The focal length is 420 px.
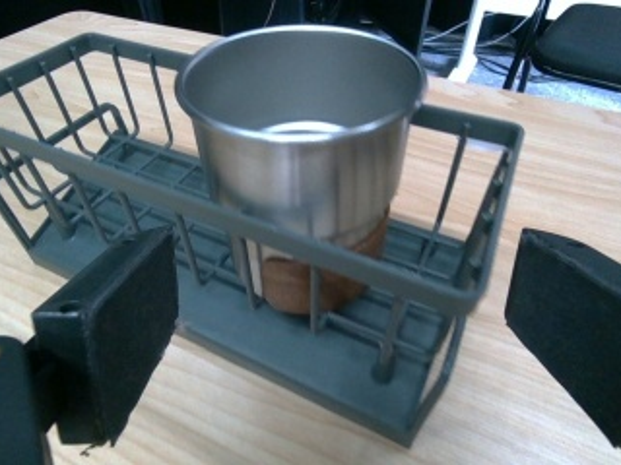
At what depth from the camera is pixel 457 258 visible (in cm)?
20.1

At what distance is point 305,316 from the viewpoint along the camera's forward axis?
196 mm

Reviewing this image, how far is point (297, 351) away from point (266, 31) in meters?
0.13

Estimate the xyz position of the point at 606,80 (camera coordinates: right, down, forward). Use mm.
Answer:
(571, -294, 822)

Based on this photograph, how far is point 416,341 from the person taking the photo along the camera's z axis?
18.3cm

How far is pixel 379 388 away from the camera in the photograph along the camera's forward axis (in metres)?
0.18

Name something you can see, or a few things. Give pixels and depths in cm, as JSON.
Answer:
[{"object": "basket", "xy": [183, 206], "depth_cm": 13.8}, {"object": "steel cup", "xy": [307, 136], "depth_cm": 10.8}]

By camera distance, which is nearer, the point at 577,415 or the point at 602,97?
the point at 577,415

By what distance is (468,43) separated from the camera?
5.332 feet

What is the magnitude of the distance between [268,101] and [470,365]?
0.504 feet

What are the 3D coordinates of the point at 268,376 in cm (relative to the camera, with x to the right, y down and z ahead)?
(-1.9, 6.7, 19.5)

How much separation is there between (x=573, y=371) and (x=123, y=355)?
77 millimetres

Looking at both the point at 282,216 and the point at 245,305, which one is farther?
the point at 245,305

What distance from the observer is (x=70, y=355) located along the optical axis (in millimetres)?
60

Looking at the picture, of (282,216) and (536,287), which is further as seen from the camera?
(282,216)

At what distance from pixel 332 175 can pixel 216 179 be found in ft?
0.13

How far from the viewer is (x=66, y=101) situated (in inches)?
15.11

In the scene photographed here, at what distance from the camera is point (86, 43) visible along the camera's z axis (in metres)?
0.23
